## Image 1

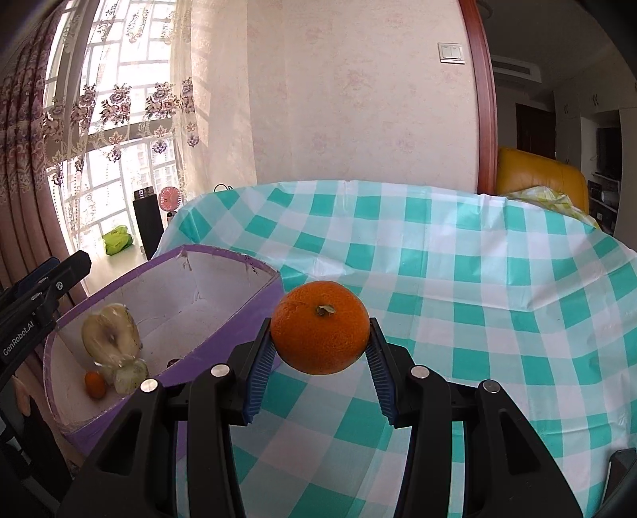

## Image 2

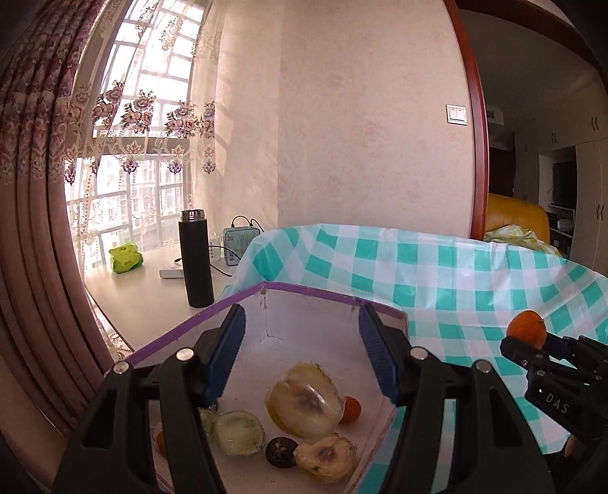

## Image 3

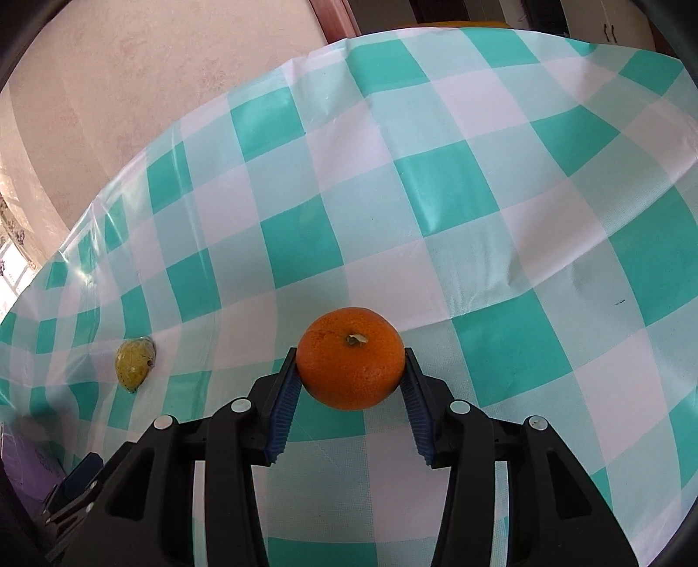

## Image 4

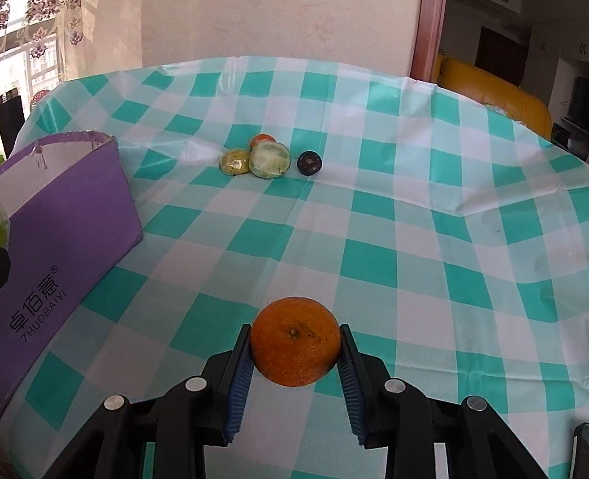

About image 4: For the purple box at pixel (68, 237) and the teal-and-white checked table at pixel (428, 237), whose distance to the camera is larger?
The teal-and-white checked table
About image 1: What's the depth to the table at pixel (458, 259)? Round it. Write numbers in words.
Forty-three centimetres
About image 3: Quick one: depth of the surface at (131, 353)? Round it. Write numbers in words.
Nineteen centimetres
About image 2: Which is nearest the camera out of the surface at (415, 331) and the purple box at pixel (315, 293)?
The purple box at pixel (315, 293)
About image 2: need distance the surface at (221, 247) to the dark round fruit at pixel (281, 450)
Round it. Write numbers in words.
Sixty-eight centimetres
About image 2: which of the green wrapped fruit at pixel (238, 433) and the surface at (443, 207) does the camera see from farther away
The surface at (443, 207)
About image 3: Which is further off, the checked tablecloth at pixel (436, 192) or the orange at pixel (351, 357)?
The checked tablecloth
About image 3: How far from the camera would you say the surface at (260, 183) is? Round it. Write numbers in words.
Twenty centimetres
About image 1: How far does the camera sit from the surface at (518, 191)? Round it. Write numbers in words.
Ninety-six centimetres
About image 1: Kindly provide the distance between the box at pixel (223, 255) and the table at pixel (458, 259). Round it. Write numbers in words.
Forty-three centimetres
